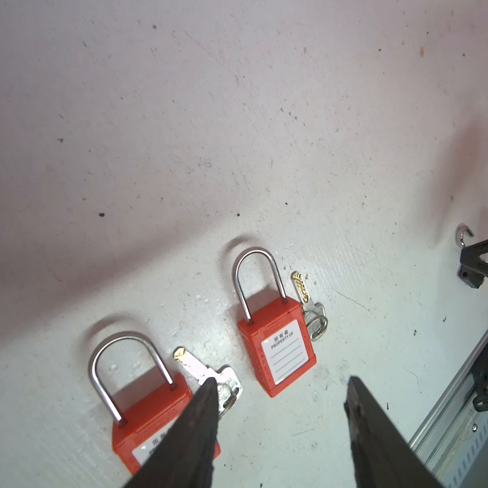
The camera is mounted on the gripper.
(1) If this photo were placed immediately to the left of another photo, would the shackle seen at column 137, row 336 be closer to the join than to this photo's outer edge?
Solution: No
(2) If the silver key seen at column 229, row 385 stays put and the shackle seen at column 137, row 336 is nudged sideways toward it, is the shackle seen at column 137, row 336 nudged right or left?
Solution: Right
